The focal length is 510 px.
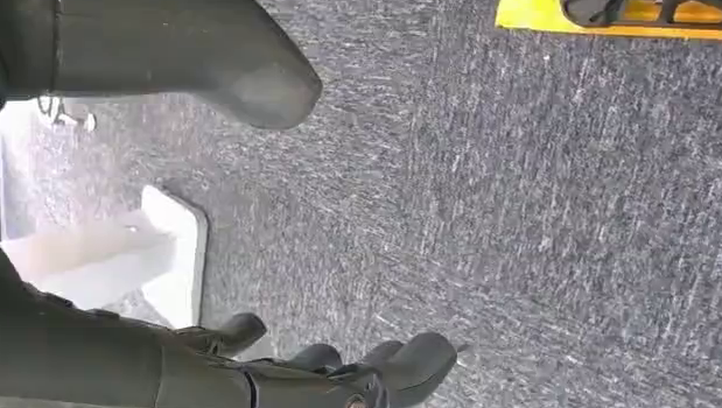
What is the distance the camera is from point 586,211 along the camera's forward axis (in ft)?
1.522

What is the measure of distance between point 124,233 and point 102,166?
32.7 centimetres

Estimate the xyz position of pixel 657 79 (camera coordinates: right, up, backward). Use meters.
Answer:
(0.235, 0.099, -0.425)

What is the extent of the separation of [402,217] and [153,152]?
57.1 cm

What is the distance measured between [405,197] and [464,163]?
0.271ft

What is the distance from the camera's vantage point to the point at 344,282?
25.58 inches

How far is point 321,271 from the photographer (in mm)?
674

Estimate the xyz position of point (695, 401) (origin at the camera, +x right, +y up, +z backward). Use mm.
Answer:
(268, -160, -422)

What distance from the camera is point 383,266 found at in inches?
23.96

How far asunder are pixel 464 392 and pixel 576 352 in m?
0.132

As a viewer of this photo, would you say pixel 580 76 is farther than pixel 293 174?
No

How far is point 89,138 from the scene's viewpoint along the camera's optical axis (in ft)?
3.624

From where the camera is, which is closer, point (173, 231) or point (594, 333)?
point (594, 333)

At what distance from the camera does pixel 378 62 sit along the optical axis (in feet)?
1.949

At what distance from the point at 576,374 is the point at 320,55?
46.3 cm

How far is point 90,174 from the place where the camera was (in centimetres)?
111.9

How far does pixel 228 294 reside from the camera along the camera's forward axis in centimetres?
81.1

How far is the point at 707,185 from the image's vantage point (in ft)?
1.344

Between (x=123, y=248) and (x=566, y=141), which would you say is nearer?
(x=566, y=141)

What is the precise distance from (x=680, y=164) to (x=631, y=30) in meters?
0.114

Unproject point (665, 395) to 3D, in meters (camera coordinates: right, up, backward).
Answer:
(0.252, -0.160, -0.436)
